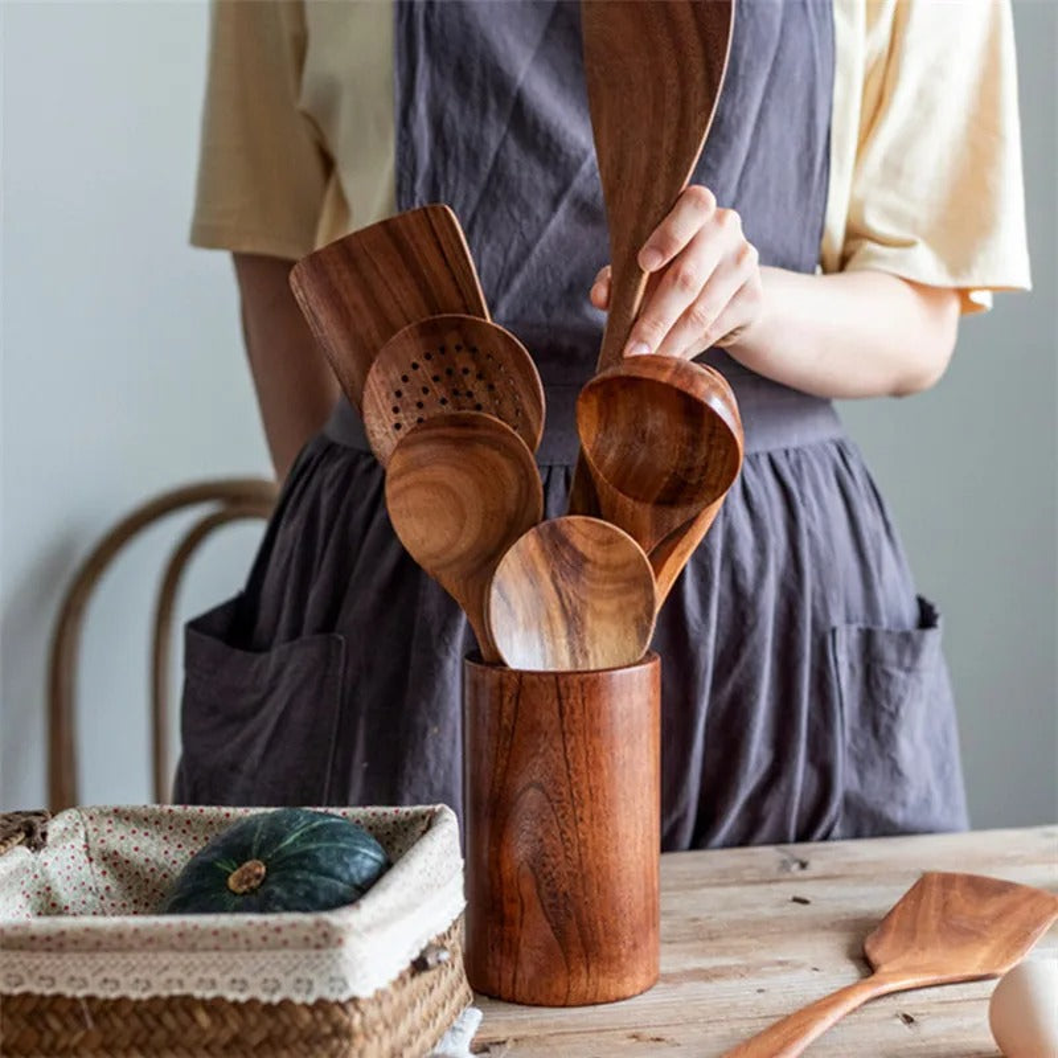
### Give the true size of the green pumpkin at pixel <278, 866> along its longest axis. Answer in a sentence.
The span of the green pumpkin at pixel <278, 866> along its longest direction is 0.11m.

### Give the true size of the walnut utensil holder at pixel <561, 832> along its longest axis. Answer in a sentence.
The span of the walnut utensil holder at pixel <561, 832> along its longest direction is 0.18m.

### Estimate depth: the green pumpkin at pixel <278, 866>. Answer in a sentence.
Relative to the camera, the green pumpkin at pixel <278, 866> sits at a depth of 1.19m.

### Quick one: is the walnut utensil holder at pixel <561, 832> under 0.04m wide?
No.

### What's the minimum gripper opening that fits around the wooden spoon at pixel <463, 504>? Answer in a sentence.
Measured across, the wooden spoon at pixel <463, 504> comes to 0.08m.

